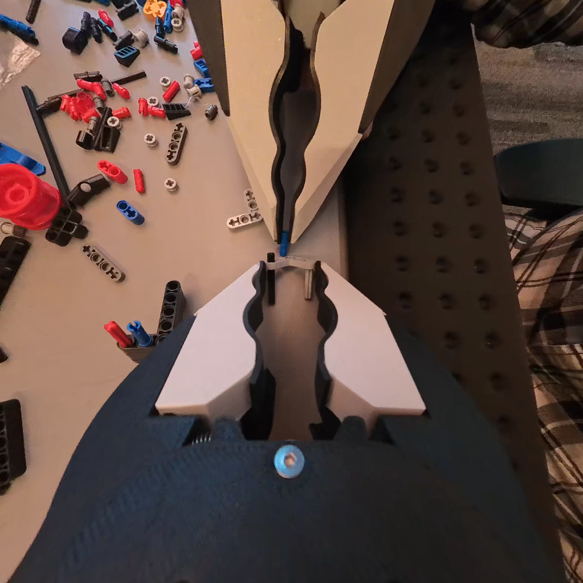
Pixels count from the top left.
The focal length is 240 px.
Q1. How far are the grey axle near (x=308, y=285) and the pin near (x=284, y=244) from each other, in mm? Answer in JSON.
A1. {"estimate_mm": 29}

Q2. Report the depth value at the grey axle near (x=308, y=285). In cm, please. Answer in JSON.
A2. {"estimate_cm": 15.0}

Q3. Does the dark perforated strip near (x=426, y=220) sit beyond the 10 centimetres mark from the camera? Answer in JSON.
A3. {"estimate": true}

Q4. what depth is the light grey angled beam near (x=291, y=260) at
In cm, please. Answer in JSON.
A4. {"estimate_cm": 14.8}

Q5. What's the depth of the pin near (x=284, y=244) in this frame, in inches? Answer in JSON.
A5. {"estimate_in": 5.8}

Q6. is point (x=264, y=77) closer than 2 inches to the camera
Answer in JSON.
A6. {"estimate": false}

